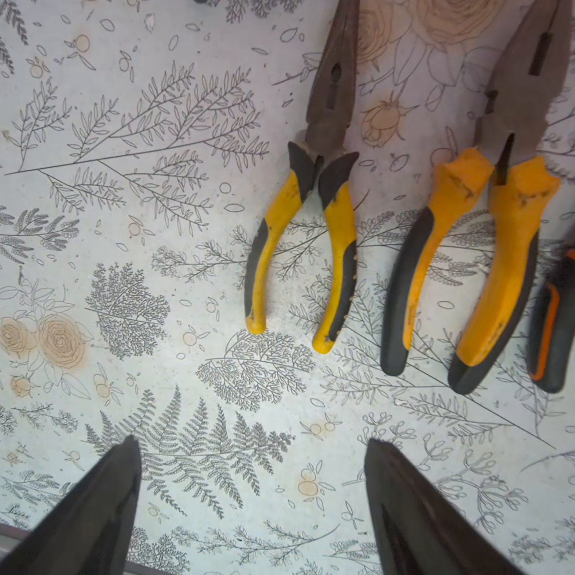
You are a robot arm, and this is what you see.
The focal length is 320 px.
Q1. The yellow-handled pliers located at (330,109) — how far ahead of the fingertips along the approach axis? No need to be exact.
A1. Around 106 millimetres to go.

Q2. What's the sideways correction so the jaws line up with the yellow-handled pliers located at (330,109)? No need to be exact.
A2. Best guess: 37 millimetres right.

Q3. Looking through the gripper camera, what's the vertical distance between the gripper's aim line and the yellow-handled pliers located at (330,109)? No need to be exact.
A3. 88 millimetres up.

